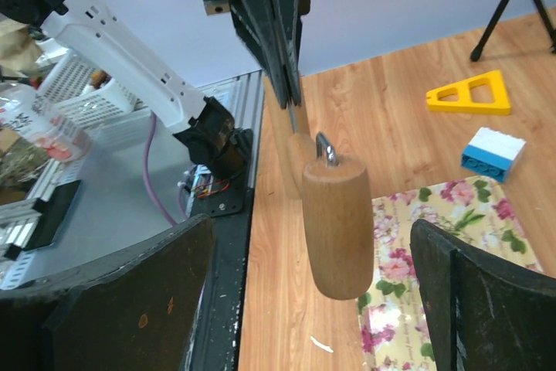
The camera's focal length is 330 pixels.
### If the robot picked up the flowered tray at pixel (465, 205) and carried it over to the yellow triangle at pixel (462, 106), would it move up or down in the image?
Up.

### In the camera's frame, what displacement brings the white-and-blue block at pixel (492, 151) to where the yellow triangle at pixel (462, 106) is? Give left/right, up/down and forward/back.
Left: 5 mm / up: 82 mm / forward: 85 mm.

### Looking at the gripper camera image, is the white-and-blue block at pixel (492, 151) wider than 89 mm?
No.

